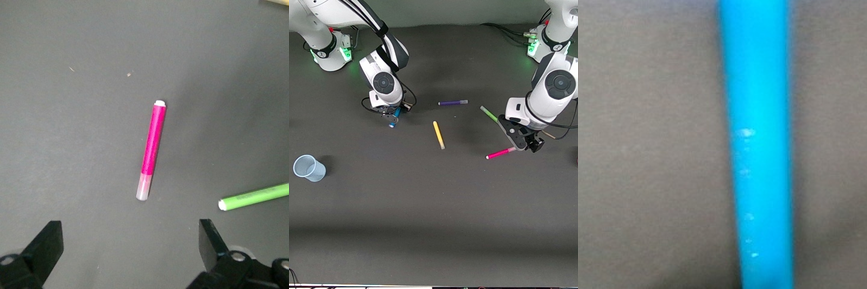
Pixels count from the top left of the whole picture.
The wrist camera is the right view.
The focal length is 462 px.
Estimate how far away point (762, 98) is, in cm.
10.6
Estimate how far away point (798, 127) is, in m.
0.132
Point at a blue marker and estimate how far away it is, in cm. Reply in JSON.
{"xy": [758, 176], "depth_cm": 11.5}
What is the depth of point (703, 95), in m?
0.124
